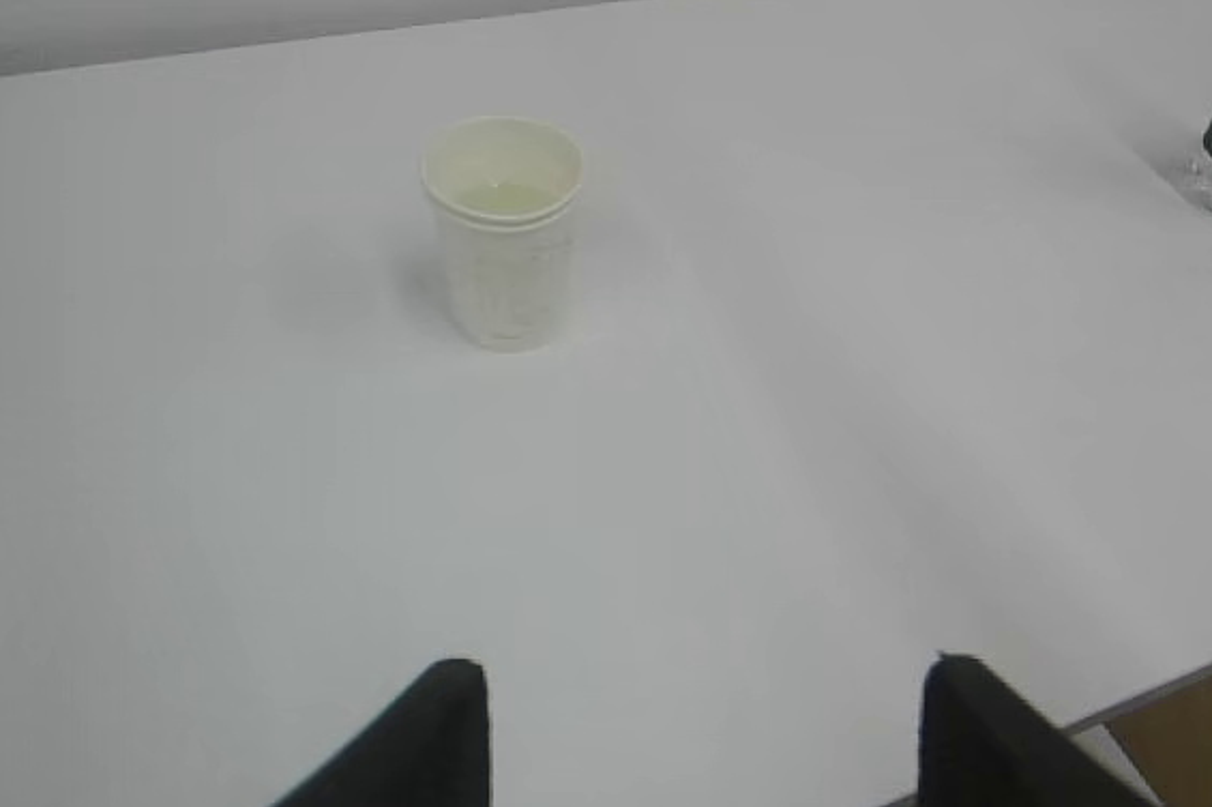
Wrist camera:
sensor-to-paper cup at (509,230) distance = 44.2 cm.
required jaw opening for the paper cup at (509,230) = 5.8 cm.
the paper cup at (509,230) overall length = 10.5 cm.
